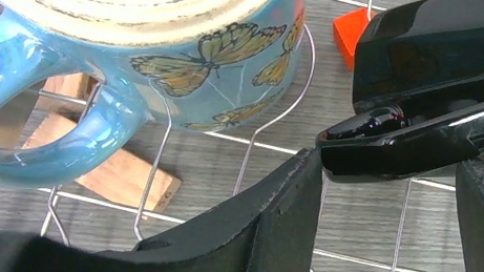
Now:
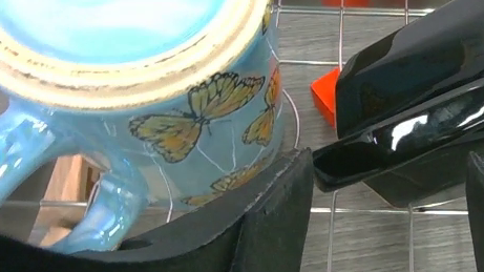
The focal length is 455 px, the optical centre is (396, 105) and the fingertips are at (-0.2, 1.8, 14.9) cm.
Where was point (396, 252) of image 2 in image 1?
[386, 207]
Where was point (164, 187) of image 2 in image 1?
[163, 107]
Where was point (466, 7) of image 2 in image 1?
out of view
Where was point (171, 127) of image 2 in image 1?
[177, 68]
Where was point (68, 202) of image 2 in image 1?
[67, 97]
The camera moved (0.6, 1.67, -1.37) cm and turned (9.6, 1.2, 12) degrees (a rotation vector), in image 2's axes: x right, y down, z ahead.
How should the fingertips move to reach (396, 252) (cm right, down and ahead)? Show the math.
Same point in image 1: (386, 207)
Lens distortion: small
Corrected for the turn = (386, 207) rotated by (-9.6, -1.2, -12) degrees = (407, 291)
Disparity in y = 291 − 252 = 39 px
Pixels from centre = 291 − 105 = 186 px
Depth = (focal length × move down − pixels from centre × move ahead) / disparity = (455 × 1.67 − 186 × (-1.37)) / 39 = (759.85 − (-254.82)) / 39 = 1014.67 / 39 = 26.0 cm
Right of the camera = (x − centre x) × depth / focal length = (396 − 396) × 26.0 / 455 = 0.0 cm
Down from the camera = (y − centre y) × depth / focal length = (252 − 105) × 26.0 / 455 = 8.4 cm
From the fingertips = (right, down, depth) − fingertips = (0.0, 8.4, 26.0) − (-0.2, 1.8, 14.9) = (0.2, 6.6, 11.1) cm
Between the fingers? no
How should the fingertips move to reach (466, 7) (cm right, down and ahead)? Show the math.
Same point in image 1: out of view, so can't triangulate
Depth ≈ 16.9 cm
Right of the camera = (x − centre x) × depth / focal length = (466 − 396) × 16.9 / 455 = 2.6 cm
Down from the camera = (y − centre y) × depth / focal length = (7 − 105) × 16.9 / 455 = -3.6 cm
From the fingertips = (right, down, depth) − fingertips = (2.6, -3.6, 16.9) − (-0.2, 1.8, 14.9) = (2.8, -5.4, 2.0) cm
Between the fingers? no
